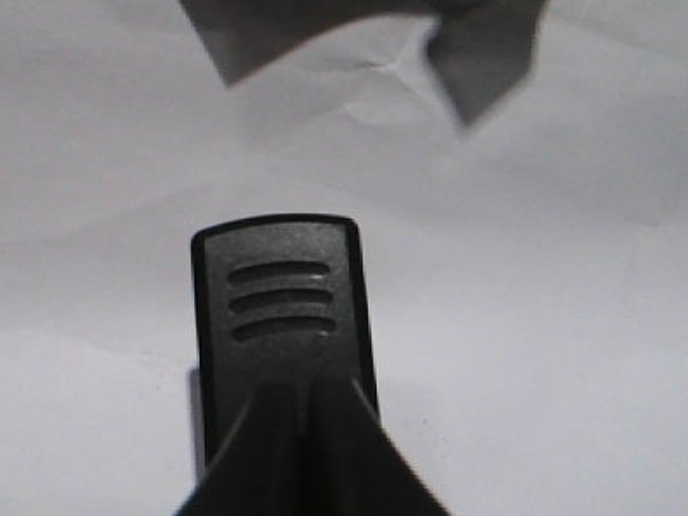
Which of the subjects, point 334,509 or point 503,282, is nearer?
point 334,509

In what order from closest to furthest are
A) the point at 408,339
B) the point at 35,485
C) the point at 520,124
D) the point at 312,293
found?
the point at 312,293
the point at 35,485
the point at 408,339
the point at 520,124

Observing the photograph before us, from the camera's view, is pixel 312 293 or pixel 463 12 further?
pixel 463 12

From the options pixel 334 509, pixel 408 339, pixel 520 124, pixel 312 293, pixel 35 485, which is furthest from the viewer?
pixel 520 124

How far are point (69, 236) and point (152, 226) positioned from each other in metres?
0.02

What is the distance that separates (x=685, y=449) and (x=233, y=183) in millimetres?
141

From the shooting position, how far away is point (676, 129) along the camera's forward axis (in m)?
0.27

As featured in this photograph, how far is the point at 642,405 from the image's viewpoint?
22.5 cm

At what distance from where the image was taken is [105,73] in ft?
0.89

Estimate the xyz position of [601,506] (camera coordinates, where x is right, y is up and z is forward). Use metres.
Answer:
(0.061, -0.059, 0.211)

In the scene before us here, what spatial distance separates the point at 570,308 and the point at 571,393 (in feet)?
0.08

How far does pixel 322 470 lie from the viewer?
0.09 meters

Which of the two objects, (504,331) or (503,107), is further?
(503,107)

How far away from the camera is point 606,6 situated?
29.9 cm

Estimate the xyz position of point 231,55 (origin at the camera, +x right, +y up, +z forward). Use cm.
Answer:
(-3.7, 6.6, 27.7)

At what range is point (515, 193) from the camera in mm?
257

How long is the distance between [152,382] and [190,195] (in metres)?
0.06

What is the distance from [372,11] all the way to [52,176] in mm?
120

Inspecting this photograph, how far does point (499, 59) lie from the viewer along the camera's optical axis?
0.932 ft

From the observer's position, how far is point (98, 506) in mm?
208

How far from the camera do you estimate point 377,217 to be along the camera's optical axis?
9.88 inches

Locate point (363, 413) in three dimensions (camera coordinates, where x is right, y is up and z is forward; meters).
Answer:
(0.002, -0.019, 0.105)

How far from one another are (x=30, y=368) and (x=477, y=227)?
0.426 ft
